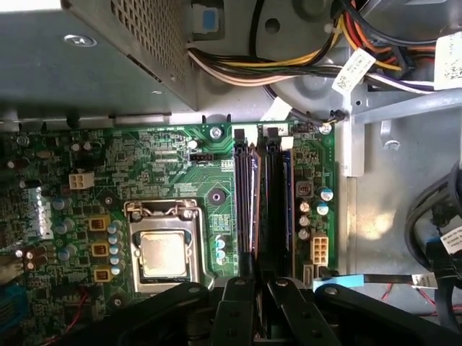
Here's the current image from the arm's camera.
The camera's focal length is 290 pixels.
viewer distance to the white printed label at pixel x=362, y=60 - 6 inches
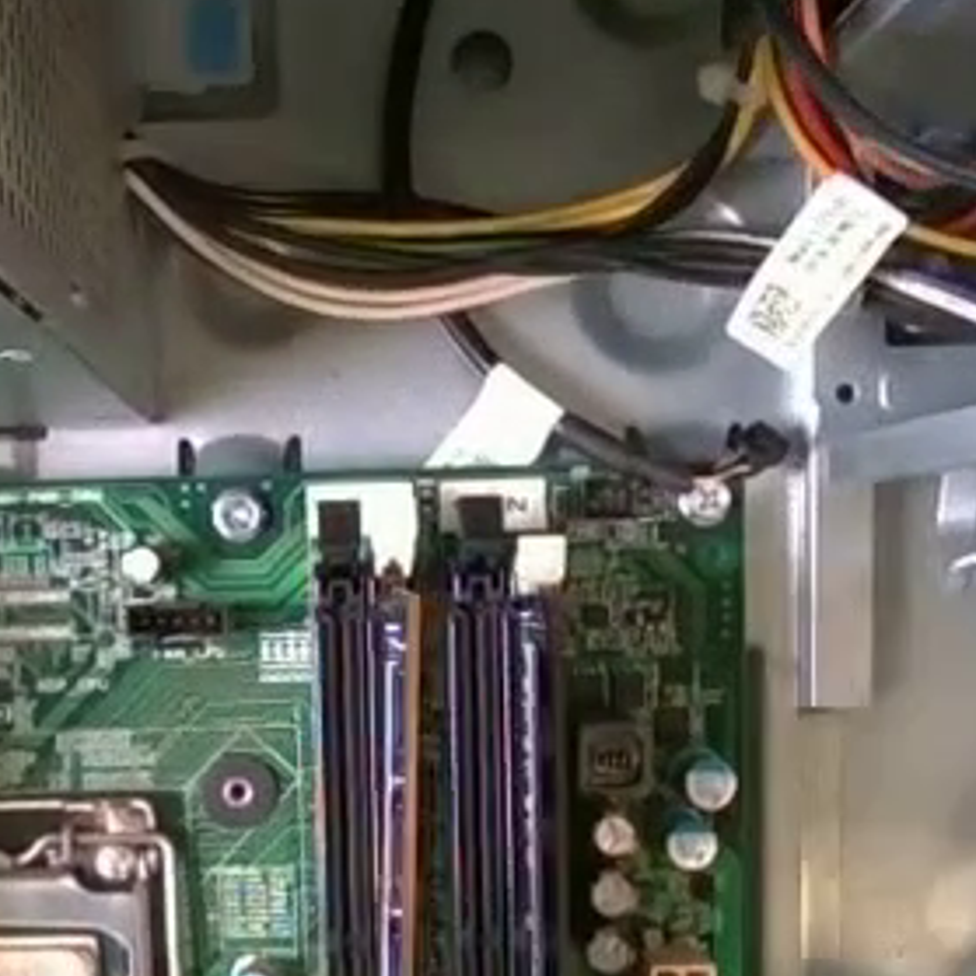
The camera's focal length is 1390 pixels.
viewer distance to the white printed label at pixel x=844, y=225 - 7 inches
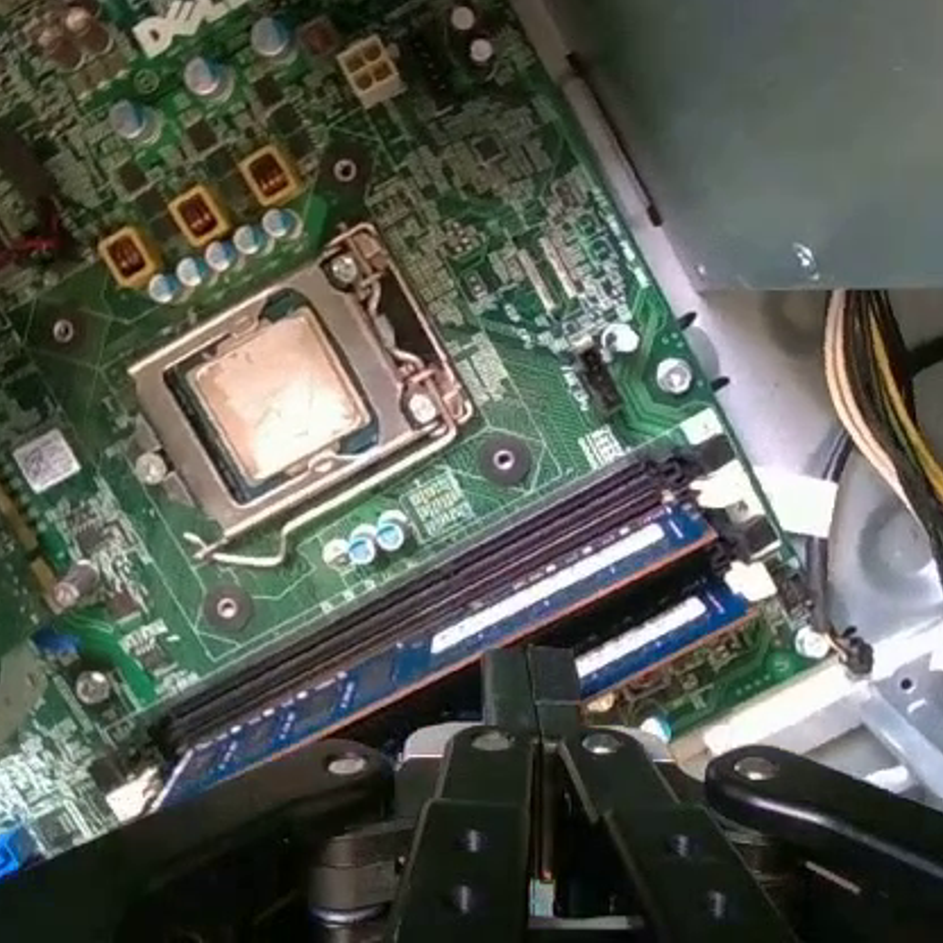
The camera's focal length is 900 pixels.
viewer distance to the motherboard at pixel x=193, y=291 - 8 inches
